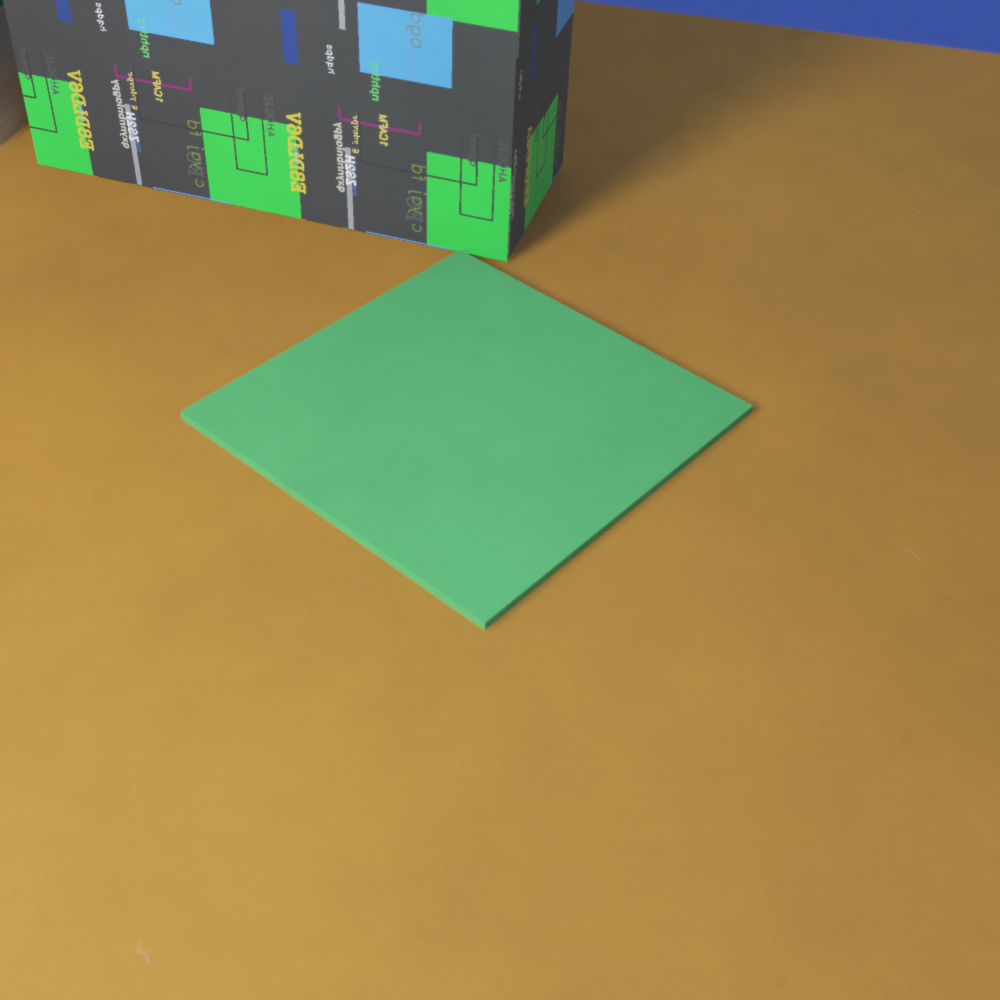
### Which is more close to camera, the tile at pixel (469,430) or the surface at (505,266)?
the tile at pixel (469,430)

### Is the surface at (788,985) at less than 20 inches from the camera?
yes

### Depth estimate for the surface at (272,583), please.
12.6 inches

